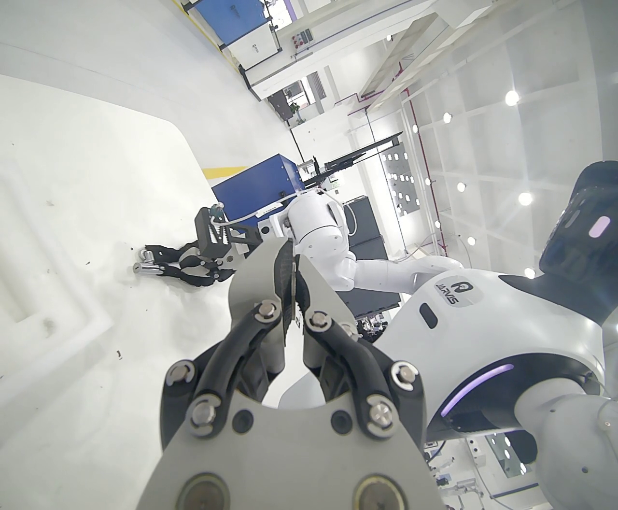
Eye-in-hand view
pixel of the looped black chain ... Not in this picture
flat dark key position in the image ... Not in the image
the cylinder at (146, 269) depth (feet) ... 1.2
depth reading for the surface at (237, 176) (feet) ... 3.0
